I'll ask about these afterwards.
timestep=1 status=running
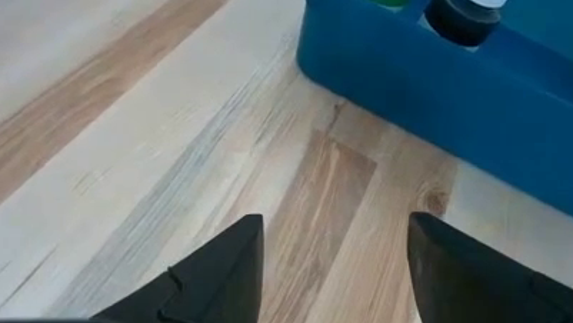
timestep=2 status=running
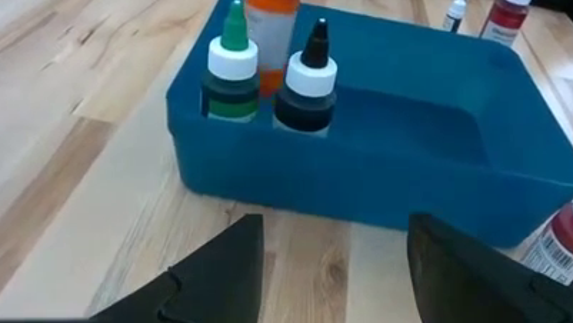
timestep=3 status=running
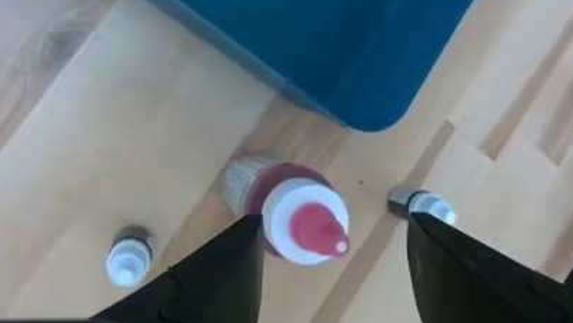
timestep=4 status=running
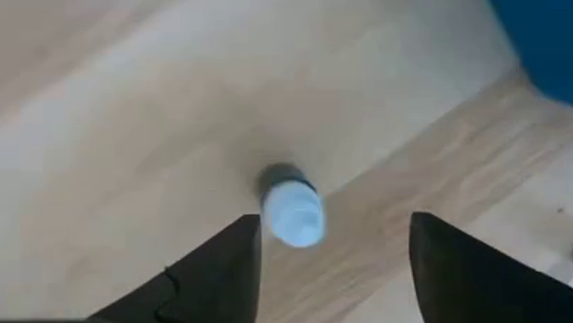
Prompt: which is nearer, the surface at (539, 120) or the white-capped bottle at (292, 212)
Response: The white-capped bottle at (292, 212).

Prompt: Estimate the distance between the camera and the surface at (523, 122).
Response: 18.6 cm.

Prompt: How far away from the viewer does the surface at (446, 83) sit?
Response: 17.7 cm.

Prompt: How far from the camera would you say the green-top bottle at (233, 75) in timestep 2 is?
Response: 25.3 cm.

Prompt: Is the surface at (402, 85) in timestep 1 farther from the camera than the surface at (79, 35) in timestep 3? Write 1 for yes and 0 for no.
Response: 1

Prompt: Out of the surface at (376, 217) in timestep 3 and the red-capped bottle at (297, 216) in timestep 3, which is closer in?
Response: The red-capped bottle at (297, 216) in timestep 3.

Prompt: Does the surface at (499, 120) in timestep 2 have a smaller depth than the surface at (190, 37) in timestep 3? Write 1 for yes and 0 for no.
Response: 0

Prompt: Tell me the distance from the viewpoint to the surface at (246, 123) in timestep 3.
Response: 24.0 cm.

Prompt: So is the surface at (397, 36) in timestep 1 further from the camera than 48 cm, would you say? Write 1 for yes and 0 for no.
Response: 0

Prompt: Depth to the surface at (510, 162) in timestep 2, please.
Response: 34.4 cm.

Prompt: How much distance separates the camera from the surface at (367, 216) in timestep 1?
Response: 23.4 cm.

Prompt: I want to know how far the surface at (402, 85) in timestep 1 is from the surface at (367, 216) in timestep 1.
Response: 7.4 cm.

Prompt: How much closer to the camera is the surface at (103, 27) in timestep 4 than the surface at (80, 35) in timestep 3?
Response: 6.4 cm.

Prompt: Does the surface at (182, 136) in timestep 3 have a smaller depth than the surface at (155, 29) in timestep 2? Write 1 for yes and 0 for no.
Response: 1

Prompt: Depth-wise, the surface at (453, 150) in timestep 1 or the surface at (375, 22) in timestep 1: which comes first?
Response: The surface at (375, 22) in timestep 1.

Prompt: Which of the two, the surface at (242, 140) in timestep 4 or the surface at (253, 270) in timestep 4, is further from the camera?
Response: The surface at (242, 140) in timestep 4.

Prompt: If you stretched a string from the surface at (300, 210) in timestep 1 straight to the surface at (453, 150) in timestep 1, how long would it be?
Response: 10.5 cm.

